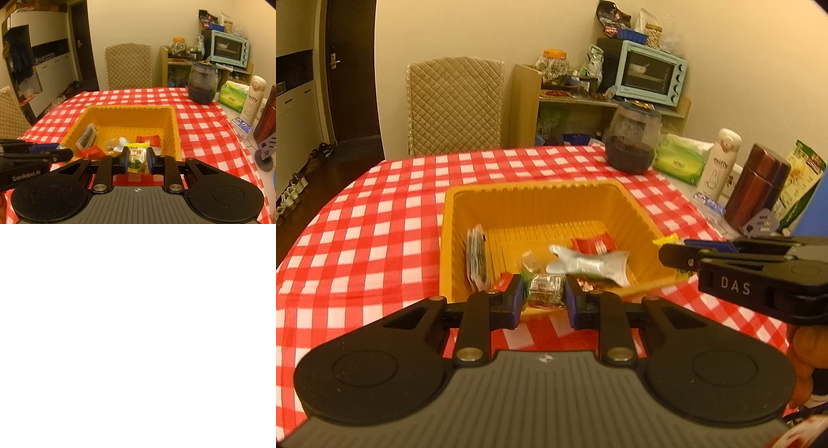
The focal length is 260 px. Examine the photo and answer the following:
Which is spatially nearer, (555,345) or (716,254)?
(716,254)

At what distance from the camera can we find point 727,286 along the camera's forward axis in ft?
0.357

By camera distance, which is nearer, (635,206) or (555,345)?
(555,345)

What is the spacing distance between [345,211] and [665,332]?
1.662 ft

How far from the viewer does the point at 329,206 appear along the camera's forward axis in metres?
0.371

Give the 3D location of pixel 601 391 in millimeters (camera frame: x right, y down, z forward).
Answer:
(12, 39, 46)

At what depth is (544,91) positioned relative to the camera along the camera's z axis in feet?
3.379

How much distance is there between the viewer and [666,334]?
6.5 centimetres

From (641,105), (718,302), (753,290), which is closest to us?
(753,290)

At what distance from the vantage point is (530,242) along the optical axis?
1.229ft

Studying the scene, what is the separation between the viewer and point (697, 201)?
19.44 inches

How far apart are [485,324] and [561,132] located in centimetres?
147.7

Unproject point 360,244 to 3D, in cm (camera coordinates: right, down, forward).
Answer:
(-28.2, 4.2, 31.8)

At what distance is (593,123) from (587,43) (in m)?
0.500

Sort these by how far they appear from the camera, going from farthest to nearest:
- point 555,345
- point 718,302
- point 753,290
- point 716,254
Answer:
1. point 718,302
2. point 555,345
3. point 716,254
4. point 753,290

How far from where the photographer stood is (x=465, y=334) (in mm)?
69

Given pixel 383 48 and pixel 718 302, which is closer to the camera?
pixel 718 302

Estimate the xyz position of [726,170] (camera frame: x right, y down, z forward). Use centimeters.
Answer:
(42.6, -11.0, 48.6)

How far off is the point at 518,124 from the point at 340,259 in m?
1.092

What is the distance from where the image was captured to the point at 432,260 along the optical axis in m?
0.321

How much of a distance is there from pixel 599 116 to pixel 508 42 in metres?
0.705

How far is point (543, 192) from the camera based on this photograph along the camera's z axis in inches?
15.14

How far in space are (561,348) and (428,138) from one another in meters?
1.060
